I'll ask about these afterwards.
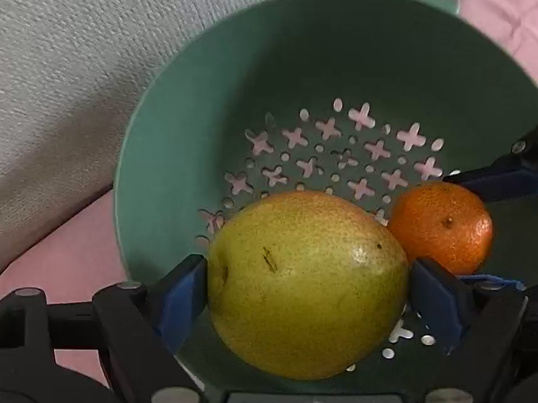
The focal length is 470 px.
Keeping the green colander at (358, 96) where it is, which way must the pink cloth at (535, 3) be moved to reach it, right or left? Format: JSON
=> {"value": "left"}
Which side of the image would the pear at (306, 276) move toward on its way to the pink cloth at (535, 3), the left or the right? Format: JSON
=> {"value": "right"}
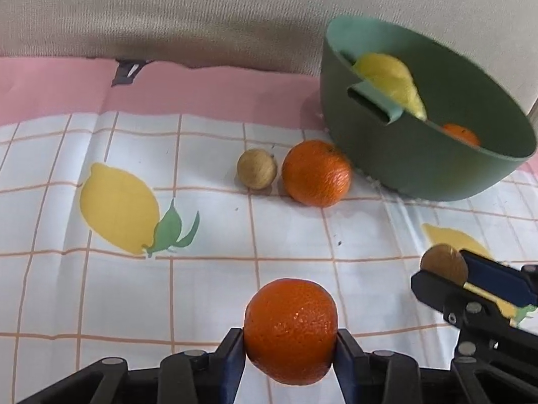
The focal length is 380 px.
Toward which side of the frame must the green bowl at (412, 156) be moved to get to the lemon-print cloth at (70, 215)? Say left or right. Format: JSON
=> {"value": "left"}
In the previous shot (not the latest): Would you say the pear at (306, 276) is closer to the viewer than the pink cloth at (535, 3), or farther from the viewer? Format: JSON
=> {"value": "closer"}
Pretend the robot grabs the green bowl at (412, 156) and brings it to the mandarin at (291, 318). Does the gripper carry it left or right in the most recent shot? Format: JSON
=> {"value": "left"}
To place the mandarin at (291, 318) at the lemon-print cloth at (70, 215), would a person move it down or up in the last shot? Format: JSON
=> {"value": "up"}
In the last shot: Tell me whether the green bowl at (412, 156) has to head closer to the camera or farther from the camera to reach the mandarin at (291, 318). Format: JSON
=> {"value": "closer"}
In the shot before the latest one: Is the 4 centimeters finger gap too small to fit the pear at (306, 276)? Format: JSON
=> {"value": true}
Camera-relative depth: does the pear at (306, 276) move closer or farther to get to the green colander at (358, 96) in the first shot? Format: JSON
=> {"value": "farther"}
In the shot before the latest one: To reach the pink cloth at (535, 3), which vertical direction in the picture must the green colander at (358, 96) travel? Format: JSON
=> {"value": "up"}
